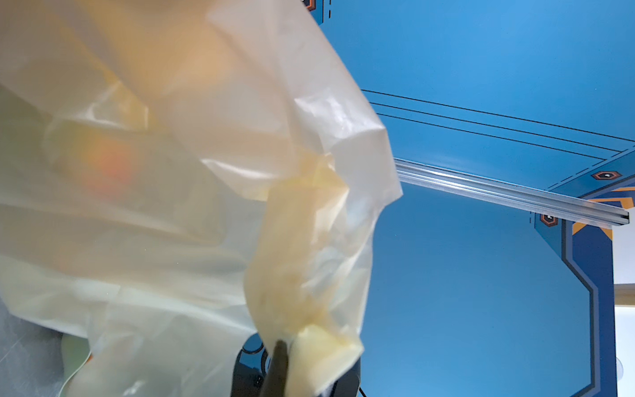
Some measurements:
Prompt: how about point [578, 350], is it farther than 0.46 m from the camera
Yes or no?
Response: yes

